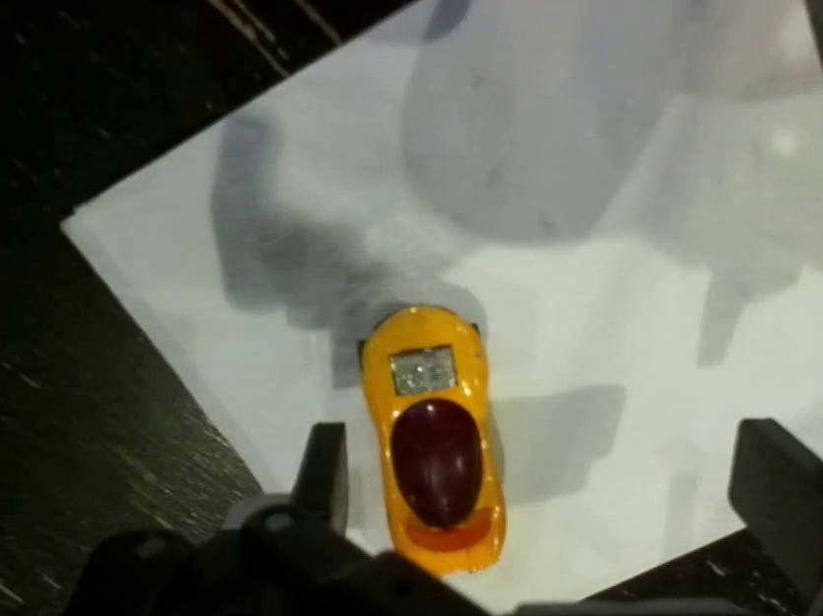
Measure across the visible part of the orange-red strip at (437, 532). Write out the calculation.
Physical size ≈ 2.1 cm
Endpoints: (408, 535), (490, 528)
Size in the image = √((490 − 408)² + (535 − 528)²) = 82 px
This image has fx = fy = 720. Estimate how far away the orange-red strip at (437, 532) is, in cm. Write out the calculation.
Distance from the camera = focal length × physical size ÷ size in the image = 720 × 2.1 ÷ 82 = 18.4 cm
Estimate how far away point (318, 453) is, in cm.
14.0
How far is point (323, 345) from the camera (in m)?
0.181
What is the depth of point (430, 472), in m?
0.168
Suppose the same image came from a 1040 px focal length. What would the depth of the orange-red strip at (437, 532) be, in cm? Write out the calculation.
Distance from the camera = focal length × physical size ÷ size in the image = 1040 × 2.1 ÷ 82 = 26.6 cm
